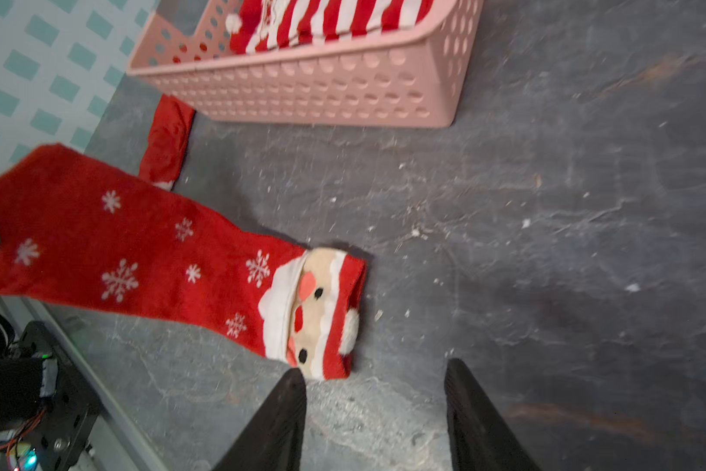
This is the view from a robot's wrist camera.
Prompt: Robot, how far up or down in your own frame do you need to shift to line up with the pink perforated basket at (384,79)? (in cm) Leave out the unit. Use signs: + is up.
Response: +8

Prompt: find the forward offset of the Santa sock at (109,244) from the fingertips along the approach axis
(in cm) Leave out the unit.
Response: 9

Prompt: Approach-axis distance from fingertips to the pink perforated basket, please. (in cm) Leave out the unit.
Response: 12

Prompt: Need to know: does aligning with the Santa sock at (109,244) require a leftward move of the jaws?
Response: yes

